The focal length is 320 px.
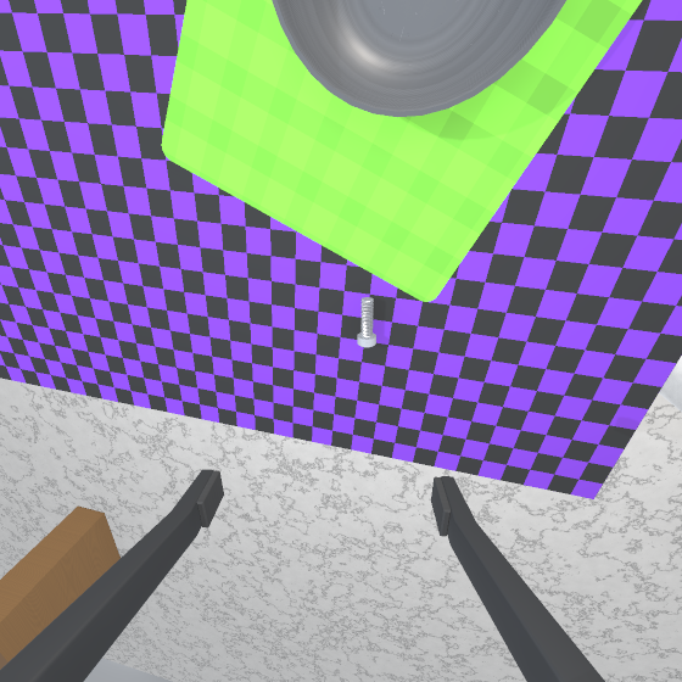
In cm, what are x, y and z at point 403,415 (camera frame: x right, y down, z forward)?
(7.0, 8.3, 36.1)

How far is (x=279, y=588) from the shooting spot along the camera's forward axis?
202.9 cm

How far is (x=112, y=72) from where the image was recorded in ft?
0.90

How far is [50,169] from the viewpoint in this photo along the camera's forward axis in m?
0.32

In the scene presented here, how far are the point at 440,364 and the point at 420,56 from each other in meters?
0.25

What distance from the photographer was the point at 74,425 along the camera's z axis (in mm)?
1746

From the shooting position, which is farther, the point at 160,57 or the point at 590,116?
the point at 160,57

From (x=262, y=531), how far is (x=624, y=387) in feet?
6.42

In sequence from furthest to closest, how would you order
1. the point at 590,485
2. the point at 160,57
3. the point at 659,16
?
the point at 590,485, the point at 160,57, the point at 659,16

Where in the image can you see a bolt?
(367, 323)

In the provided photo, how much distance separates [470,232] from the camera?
271mm

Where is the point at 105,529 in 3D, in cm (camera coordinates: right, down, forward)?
(-151.2, 120.7, 208.0)

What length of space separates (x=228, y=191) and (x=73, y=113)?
6.15 inches

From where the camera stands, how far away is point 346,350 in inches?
13.42

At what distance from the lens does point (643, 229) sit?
247 mm

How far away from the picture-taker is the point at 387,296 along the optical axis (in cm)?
30.8

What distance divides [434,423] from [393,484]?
1.25 metres

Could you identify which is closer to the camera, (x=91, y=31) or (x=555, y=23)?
(x=555, y=23)
